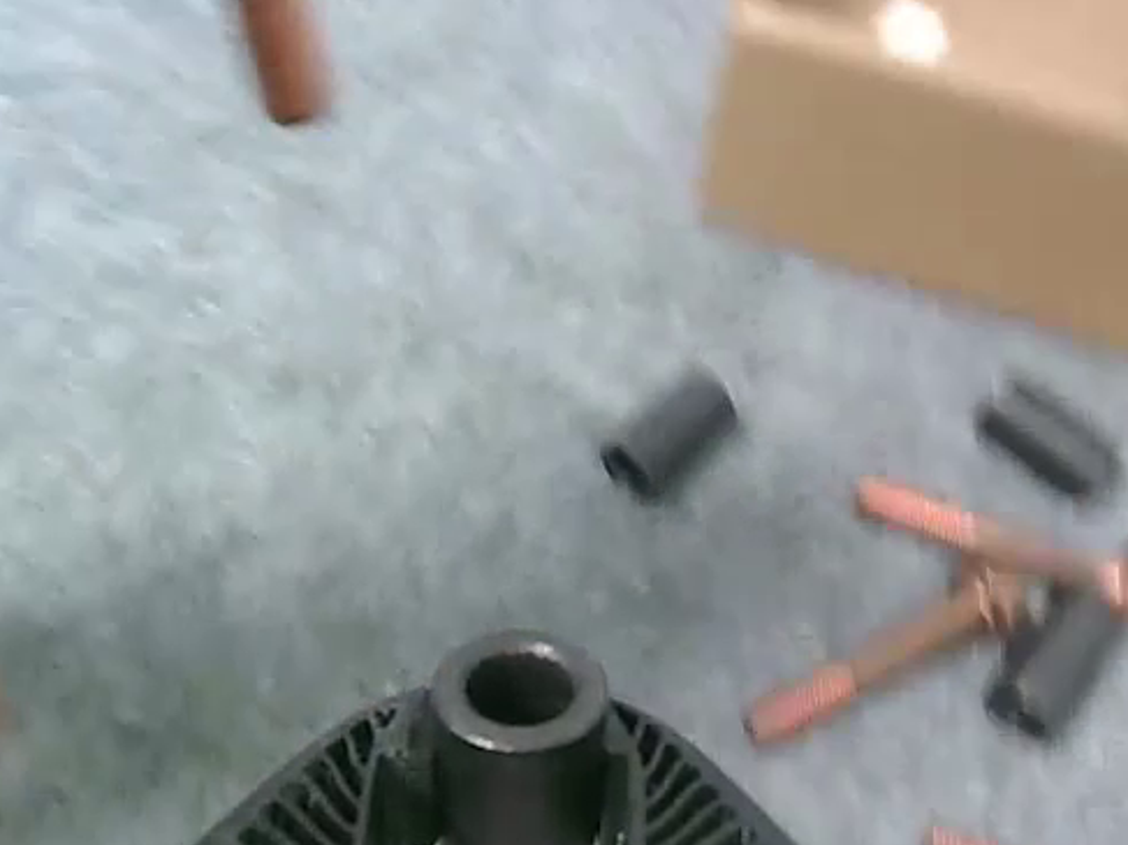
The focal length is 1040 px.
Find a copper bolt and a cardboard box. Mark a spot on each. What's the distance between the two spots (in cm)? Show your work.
Copper bolt: at (987, 600), depth ≈ 25.0 cm
Cardboard box: at (1071, 160), depth ≈ 25.7 cm
Difference in the image plane ≈ 11.0 cm
Depth difference = 25.7 - 25.0 = 0.7 cm
Total distance = √(difference in the image plane² + depth difference²) = √(11.0² + 0.7²) = 11.0 cm
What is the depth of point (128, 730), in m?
0.24
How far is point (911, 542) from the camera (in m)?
0.27
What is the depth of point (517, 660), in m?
0.12
